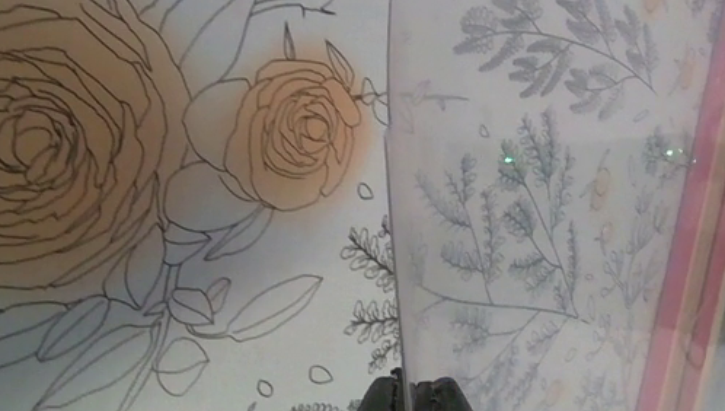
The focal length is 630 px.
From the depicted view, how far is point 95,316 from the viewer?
0.301 feet

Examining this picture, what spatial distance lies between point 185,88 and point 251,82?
0.011 m

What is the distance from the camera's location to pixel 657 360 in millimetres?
257

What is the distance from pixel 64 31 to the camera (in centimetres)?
8.0

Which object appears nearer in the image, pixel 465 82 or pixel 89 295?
pixel 89 295

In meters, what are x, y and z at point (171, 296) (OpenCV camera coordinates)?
(-0.029, 0.014, 0.099)

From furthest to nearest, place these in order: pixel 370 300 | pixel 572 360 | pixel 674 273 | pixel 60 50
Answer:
1. pixel 674 273
2. pixel 572 360
3. pixel 370 300
4. pixel 60 50

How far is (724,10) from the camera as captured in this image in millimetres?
233

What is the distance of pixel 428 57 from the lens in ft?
0.415

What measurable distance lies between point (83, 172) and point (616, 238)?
0.176m

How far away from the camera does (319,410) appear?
5.05 inches

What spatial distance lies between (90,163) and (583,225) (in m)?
0.148

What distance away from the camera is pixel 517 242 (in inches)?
6.53

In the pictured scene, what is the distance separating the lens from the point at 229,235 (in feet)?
0.340

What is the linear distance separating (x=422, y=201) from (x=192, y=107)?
0.188ft

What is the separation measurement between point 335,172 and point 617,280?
14.5cm

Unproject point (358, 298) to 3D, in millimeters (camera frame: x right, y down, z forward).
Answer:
(-1, 18, 128)

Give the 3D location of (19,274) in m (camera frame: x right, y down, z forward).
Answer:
(-0.044, 0.009, 0.083)

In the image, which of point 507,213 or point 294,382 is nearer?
point 294,382

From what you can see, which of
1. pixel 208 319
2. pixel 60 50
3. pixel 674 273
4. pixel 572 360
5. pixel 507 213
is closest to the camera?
pixel 60 50

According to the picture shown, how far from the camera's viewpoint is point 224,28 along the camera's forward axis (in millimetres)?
94

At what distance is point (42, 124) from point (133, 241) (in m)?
0.021
